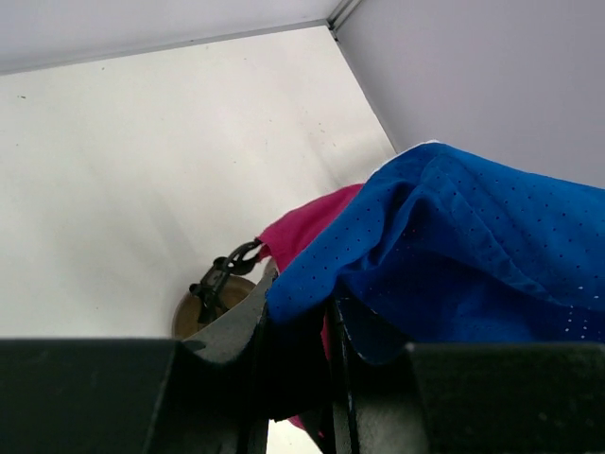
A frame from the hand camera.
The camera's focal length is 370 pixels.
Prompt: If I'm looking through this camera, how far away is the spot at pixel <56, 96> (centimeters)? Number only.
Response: 50.7

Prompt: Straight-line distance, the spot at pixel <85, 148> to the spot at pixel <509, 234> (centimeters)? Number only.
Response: 54.5

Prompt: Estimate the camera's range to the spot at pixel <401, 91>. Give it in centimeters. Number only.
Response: 87.2

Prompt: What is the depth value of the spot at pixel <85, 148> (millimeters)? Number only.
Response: 511

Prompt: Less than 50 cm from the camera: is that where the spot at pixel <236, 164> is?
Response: No.

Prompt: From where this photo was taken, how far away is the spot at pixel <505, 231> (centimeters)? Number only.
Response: 15.2

